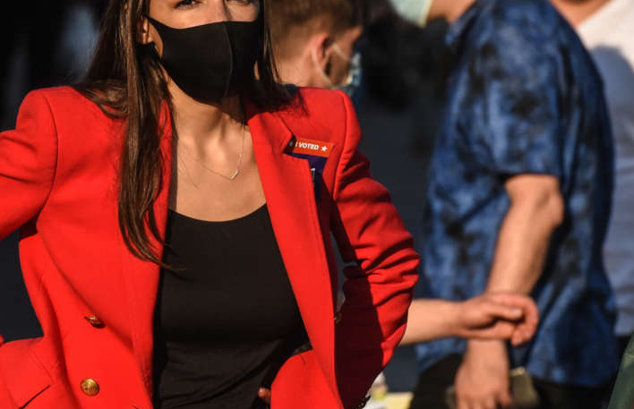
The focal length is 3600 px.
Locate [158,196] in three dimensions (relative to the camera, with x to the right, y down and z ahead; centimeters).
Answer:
(-28, -1, 641)

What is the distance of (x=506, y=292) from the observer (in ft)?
27.5

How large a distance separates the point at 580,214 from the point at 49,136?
10.0 feet

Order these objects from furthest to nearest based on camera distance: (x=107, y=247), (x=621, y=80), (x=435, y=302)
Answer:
(x=621, y=80) → (x=435, y=302) → (x=107, y=247)

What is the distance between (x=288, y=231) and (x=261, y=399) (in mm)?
315

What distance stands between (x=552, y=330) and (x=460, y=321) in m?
1.05

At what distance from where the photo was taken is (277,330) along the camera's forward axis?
21.5ft

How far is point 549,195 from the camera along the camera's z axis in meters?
8.84

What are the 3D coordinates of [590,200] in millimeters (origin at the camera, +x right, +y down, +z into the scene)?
(698, -9, 9177)

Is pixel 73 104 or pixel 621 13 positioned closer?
pixel 73 104

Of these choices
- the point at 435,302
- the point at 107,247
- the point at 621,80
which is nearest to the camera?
the point at 107,247

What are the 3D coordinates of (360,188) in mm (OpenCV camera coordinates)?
(84, -31, 6993)

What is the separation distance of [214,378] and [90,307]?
0.90ft

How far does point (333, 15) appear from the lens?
8585 millimetres

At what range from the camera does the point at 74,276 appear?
20.8 feet

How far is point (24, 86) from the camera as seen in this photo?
32.7 metres

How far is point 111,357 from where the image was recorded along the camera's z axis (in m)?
6.35

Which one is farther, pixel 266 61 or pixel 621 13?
pixel 621 13

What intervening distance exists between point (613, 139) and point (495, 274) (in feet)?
6.54

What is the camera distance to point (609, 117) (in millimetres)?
10388

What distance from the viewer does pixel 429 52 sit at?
27.3 metres

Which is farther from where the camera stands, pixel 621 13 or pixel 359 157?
pixel 621 13

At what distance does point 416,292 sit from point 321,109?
5130mm
